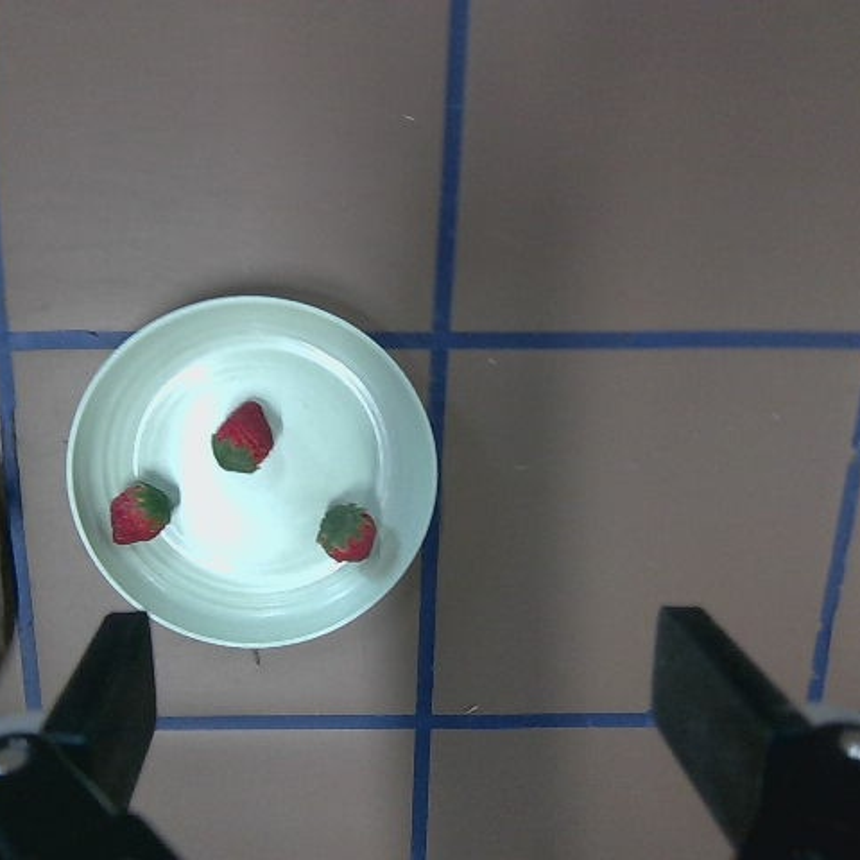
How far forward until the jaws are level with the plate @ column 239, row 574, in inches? Around 12.0 in
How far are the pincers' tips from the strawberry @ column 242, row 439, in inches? Around 11.2 in
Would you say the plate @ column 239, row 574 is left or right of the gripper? Left
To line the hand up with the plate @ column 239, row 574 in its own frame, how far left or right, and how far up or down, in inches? Left 3.0 in / down 4.4 in
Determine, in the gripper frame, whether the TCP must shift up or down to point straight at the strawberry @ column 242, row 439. Down
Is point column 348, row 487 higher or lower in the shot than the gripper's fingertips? Higher
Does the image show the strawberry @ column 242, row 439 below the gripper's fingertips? No
